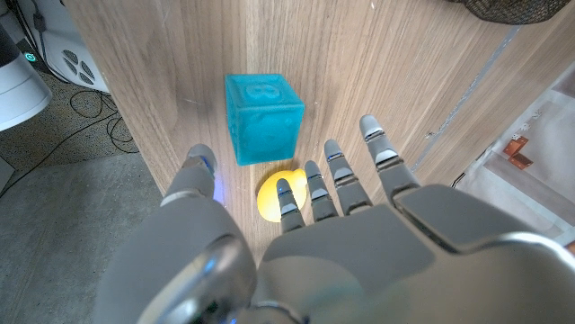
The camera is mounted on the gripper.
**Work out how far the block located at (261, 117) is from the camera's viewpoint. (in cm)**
16 centimeters.

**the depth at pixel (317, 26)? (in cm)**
18 centimeters.

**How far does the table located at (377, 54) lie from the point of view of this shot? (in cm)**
22 centimeters.

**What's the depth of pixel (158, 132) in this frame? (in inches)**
7 inches.

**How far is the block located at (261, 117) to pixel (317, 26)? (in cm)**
9 centimeters.

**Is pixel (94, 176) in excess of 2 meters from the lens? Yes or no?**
No.

